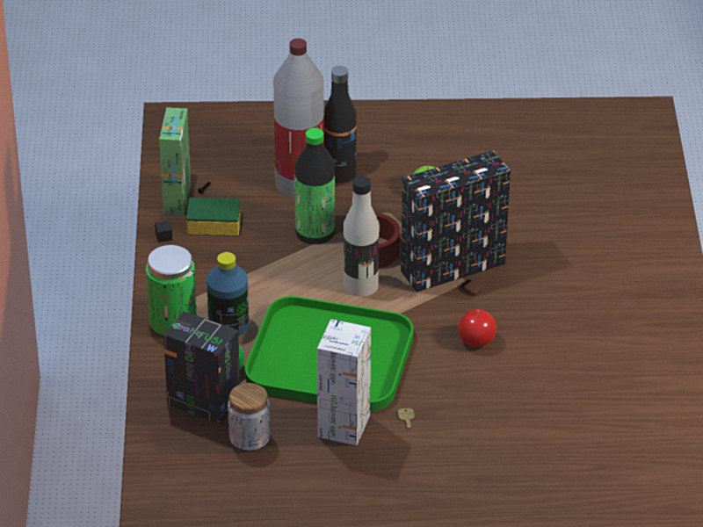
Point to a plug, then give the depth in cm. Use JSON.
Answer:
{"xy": [472, 287], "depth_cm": 457.2}

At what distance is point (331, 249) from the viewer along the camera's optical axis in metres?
4.664

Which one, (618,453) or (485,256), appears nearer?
(618,453)

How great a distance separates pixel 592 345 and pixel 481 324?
0.198 metres

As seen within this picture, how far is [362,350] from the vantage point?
13.756 ft

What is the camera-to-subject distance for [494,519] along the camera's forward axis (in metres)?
4.173

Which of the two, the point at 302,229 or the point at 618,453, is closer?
the point at 618,453

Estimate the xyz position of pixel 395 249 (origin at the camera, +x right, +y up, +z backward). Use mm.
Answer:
(77, 25, -4625)

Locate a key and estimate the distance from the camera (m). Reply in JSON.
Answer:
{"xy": [406, 415], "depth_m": 4.344}

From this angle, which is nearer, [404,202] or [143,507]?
[143,507]

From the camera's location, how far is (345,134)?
473.4 centimetres

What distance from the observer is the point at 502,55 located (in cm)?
629.8

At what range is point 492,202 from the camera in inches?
178.19

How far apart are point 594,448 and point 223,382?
0.608 metres

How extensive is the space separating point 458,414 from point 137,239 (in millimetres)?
706

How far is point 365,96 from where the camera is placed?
6.176 m

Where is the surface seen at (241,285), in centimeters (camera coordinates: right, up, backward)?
(-18.4, -3.7, -442.8)

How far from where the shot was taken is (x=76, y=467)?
5.257 meters

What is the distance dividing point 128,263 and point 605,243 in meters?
1.396
